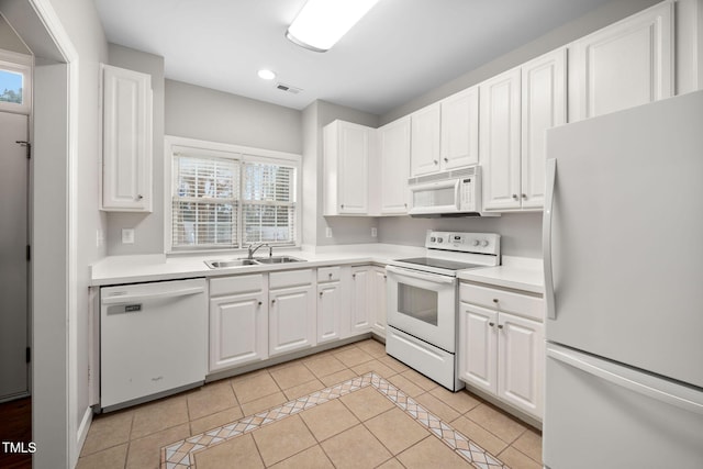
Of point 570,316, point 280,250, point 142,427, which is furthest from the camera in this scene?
point 280,250

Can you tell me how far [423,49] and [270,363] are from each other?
2979 mm

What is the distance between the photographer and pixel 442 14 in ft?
6.58

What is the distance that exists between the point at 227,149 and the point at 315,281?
5.57ft

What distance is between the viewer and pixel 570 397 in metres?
1.29

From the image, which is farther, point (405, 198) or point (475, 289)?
point (405, 198)

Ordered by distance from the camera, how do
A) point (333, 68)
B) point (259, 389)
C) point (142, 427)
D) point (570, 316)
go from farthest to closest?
point (333, 68), point (259, 389), point (142, 427), point (570, 316)

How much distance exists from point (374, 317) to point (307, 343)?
0.78m

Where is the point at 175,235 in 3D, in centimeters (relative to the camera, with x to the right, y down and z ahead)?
(-177, 1, 294)

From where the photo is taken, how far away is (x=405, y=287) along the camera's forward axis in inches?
104

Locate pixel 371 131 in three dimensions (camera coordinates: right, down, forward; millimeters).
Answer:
(236, -1201, 3414)

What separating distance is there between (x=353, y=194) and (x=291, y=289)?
1287mm

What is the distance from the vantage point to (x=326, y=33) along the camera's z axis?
6.73 feet

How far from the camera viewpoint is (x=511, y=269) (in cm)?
231

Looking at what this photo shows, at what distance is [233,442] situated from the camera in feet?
5.57

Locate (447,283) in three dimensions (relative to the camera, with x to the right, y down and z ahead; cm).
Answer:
(72, 37, 220)

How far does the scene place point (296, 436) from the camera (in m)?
1.75

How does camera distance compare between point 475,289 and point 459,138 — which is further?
point 459,138

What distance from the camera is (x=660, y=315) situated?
3.41 ft

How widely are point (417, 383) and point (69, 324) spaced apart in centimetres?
224

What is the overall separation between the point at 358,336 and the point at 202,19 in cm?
304

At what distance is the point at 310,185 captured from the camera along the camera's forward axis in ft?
11.5

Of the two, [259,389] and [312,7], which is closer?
[312,7]
